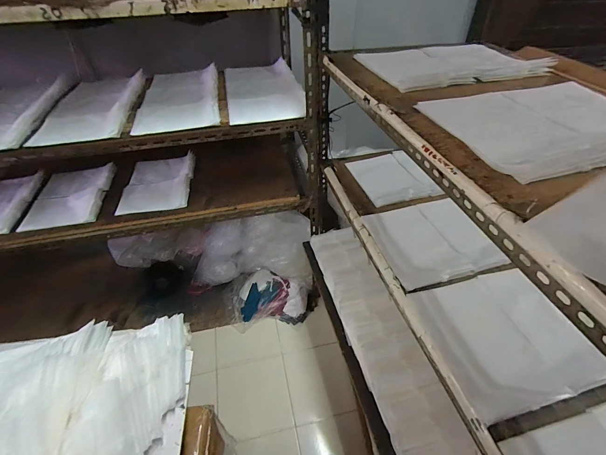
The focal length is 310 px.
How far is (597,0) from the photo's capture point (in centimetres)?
157.9

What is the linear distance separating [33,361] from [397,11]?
1.88 m

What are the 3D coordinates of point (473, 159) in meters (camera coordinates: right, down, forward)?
(0.240, -0.096, 0.439)

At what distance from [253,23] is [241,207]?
78.3cm

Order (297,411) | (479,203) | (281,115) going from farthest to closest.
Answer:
(297,411), (281,115), (479,203)

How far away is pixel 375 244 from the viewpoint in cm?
79.1

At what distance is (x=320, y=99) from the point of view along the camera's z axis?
3.185ft

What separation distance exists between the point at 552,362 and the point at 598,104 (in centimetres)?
46.4

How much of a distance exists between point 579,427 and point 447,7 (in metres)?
1.80

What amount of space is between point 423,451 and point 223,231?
4.139ft

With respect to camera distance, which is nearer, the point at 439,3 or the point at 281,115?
the point at 281,115

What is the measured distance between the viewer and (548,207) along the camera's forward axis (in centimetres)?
35.2

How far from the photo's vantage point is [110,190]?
1.32 metres

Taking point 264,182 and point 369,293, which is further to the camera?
point 264,182

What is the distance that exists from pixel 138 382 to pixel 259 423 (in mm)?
1074

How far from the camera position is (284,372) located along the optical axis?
1.50m

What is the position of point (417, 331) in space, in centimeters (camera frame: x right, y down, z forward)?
(23.1, 20.9, 62.9)

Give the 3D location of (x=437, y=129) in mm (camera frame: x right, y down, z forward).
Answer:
(217, -158, 505)

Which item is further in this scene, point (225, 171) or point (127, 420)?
point (225, 171)

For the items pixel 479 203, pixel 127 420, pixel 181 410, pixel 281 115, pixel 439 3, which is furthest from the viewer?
pixel 439 3

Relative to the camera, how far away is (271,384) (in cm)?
148.1

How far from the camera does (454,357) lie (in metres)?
0.57

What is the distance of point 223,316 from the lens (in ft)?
5.40
